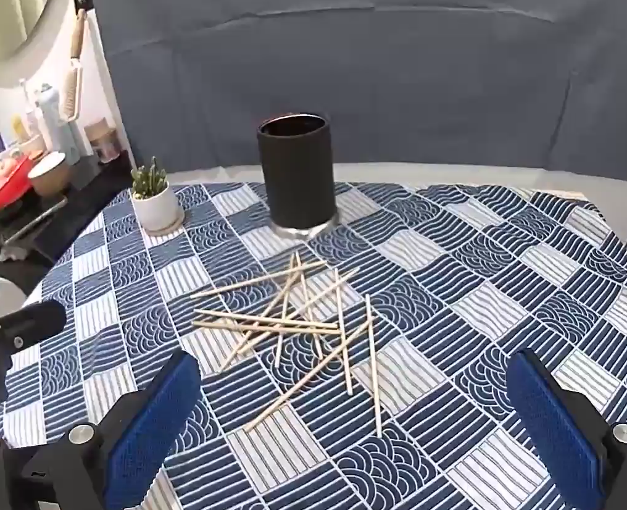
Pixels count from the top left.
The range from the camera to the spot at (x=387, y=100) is 64.8 centimeters.
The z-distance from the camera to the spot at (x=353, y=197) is 65.8 centimeters.
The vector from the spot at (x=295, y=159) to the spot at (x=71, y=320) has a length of 41.4 centimeters.
